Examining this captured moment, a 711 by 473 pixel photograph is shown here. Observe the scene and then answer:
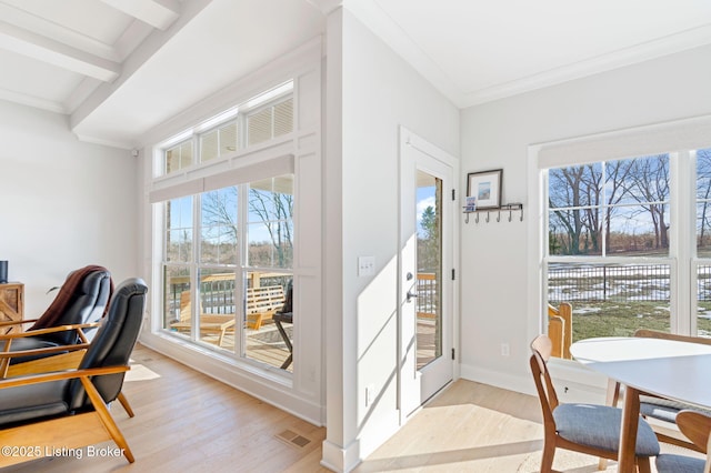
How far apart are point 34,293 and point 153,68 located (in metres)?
3.06

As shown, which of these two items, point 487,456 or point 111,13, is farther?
point 111,13

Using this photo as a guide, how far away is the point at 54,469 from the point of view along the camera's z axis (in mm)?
1888

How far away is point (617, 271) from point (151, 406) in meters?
3.76

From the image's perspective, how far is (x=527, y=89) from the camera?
286 cm

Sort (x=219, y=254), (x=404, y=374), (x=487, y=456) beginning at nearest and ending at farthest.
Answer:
(x=487, y=456) → (x=404, y=374) → (x=219, y=254)

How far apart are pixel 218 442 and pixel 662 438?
2419 millimetres

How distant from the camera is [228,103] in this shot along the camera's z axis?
124 inches

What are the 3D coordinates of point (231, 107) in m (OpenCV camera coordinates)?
(-1.16, -1.21, 3.14)

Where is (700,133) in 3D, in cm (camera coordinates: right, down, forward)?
(228, -68, 222)

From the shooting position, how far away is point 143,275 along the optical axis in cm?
435

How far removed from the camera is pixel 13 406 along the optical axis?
5.49 feet

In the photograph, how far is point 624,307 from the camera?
259cm

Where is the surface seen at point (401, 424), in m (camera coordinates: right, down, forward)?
(0.32, 1.29, 2.30)

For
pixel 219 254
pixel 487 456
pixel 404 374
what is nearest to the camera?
pixel 487 456

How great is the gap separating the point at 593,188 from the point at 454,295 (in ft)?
4.67

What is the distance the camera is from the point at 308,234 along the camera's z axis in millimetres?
2500

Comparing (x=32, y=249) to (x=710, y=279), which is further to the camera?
(x=32, y=249)

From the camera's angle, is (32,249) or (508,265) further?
(32,249)

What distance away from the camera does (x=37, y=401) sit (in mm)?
1736

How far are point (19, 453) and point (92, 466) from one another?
0.40 metres

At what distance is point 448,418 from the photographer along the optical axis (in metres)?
2.43

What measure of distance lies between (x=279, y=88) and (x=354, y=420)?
252 centimetres
